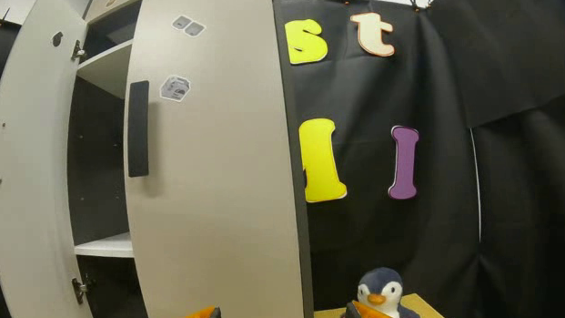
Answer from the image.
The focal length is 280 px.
| the penguin toy at (382, 292) depth | 42 cm |
| depth to point (434, 239) | 90 cm |
| point (418, 258) or point (181, 104) farther away | point (418, 258) |
| point (283, 41) depth from viewpoint | 38 cm |
| 3D dist point (418, 258) to the penguin toy at (382, 292) | 61 cm |
